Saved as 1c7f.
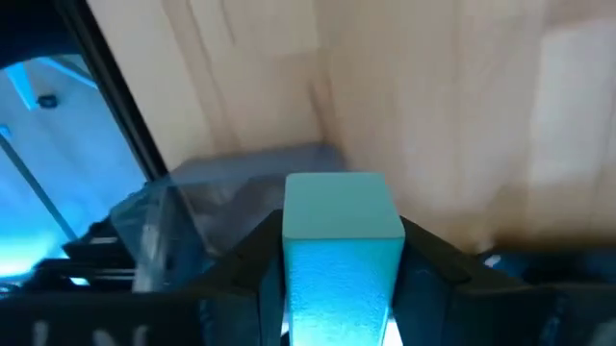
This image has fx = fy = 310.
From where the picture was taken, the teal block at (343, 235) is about 8 centimeters away.
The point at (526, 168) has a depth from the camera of 24 centimeters.
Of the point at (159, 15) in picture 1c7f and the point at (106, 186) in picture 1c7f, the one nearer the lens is the point at (159, 15) in picture 1c7f.
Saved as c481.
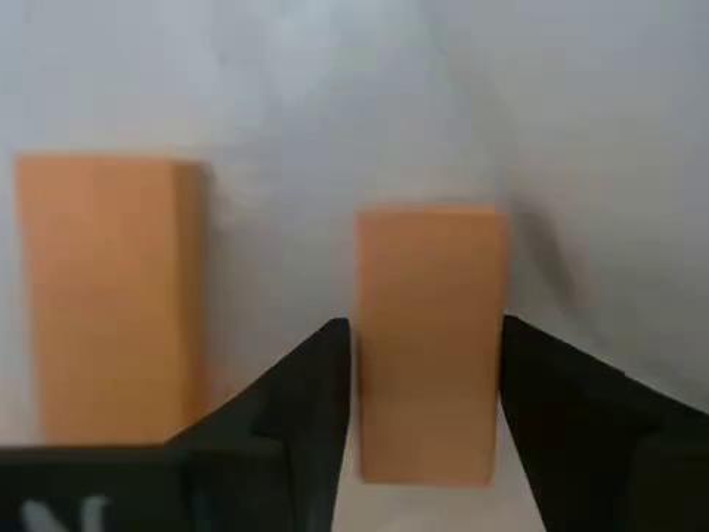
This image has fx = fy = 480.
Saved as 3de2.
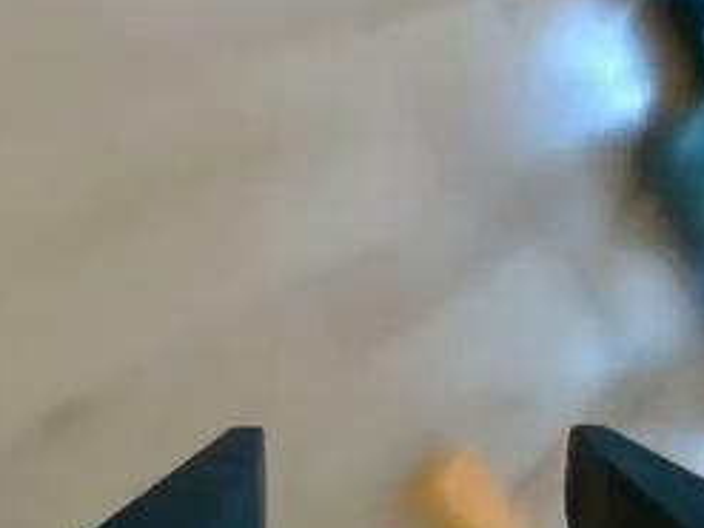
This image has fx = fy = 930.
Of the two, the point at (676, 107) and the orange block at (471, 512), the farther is the point at (676, 107).
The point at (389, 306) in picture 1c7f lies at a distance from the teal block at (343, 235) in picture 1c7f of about 3 centimeters.
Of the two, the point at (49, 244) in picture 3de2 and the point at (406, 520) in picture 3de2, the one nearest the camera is the point at (49, 244) in picture 3de2.
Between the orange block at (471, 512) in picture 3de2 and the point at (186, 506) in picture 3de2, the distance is 38 centimeters.
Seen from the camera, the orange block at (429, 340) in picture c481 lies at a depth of 10 centimeters.
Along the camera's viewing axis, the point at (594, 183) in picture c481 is 11 centimeters out.
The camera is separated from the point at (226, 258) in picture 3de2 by 39 centimeters.
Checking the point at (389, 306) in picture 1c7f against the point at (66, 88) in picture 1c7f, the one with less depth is the point at (389, 306) in picture 1c7f.
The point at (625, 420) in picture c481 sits 6 centimeters from the camera.
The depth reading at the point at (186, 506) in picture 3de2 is 8 centimeters.
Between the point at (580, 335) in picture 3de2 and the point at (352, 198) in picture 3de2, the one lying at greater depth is the point at (580, 335) in picture 3de2.
